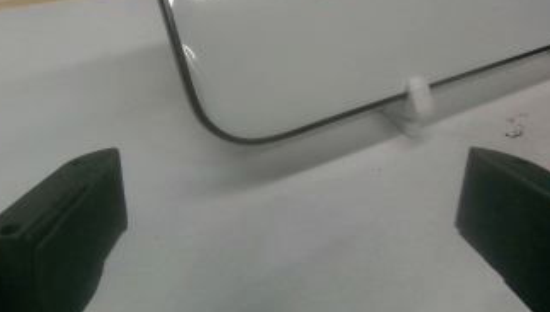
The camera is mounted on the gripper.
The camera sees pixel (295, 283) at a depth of 16cm.
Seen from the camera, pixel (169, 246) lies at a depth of 18cm.
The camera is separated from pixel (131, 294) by 16cm.
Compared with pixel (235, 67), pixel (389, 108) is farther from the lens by 6cm.
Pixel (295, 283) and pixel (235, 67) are 10cm apart.
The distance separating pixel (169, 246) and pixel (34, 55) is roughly 21cm.
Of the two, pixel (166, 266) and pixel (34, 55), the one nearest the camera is pixel (166, 266).
